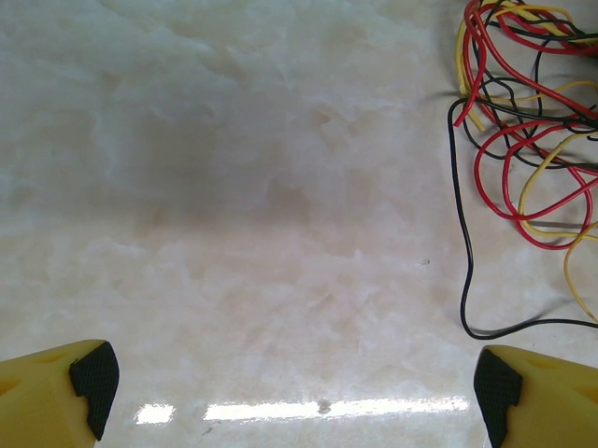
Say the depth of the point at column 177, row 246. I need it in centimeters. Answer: 20.6 cm
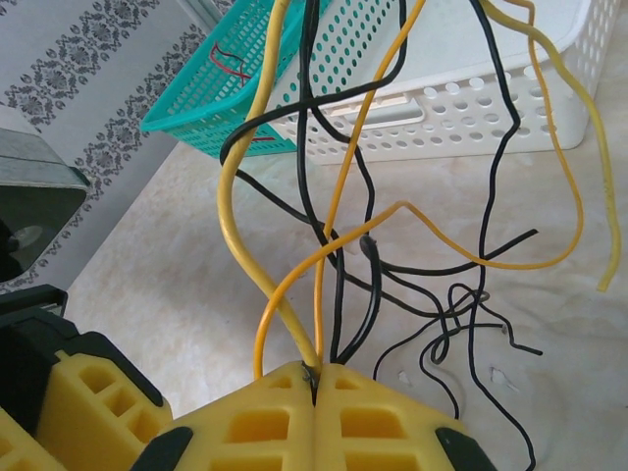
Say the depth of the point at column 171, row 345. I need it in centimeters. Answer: 37.5 cm
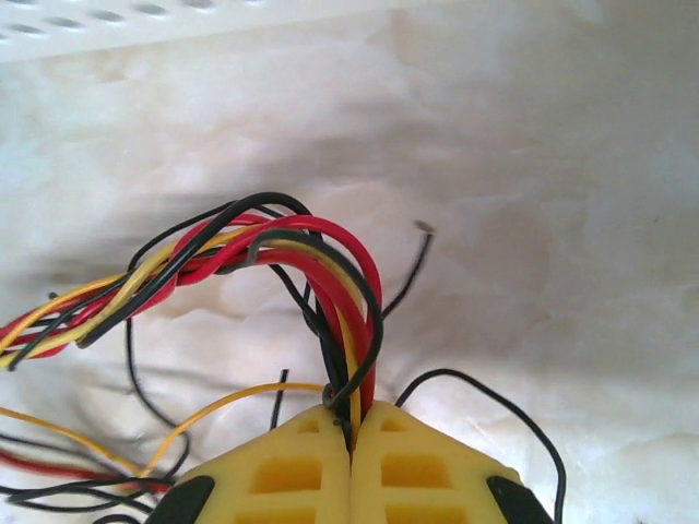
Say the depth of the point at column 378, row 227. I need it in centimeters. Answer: 13.0 cm
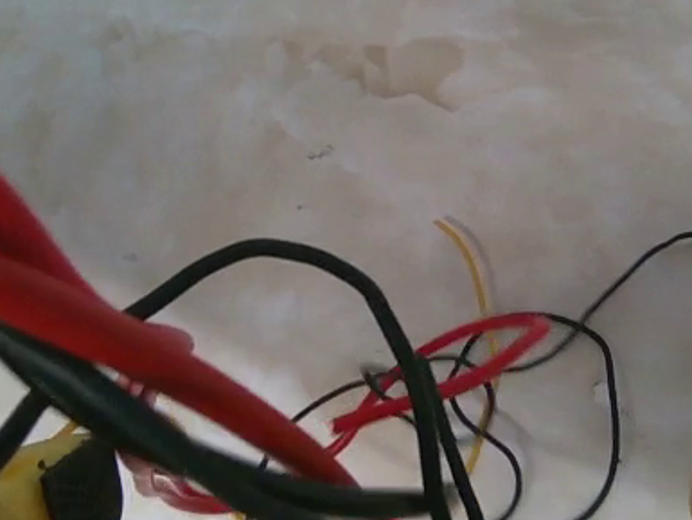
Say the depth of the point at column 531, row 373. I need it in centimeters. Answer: 20.4 cm
